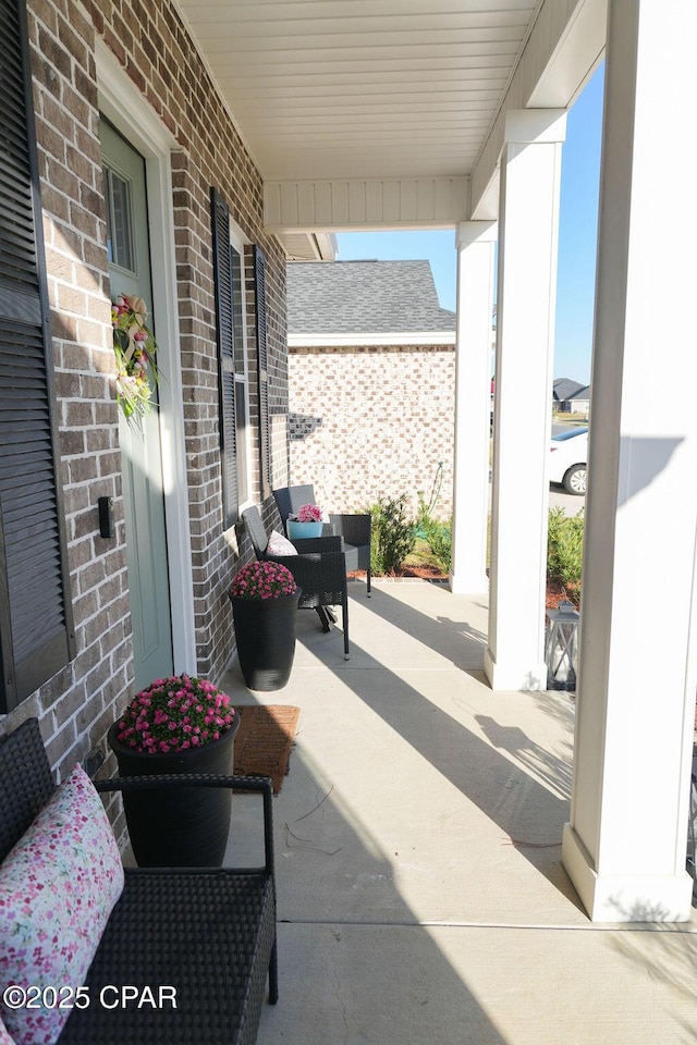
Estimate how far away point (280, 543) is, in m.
4.676
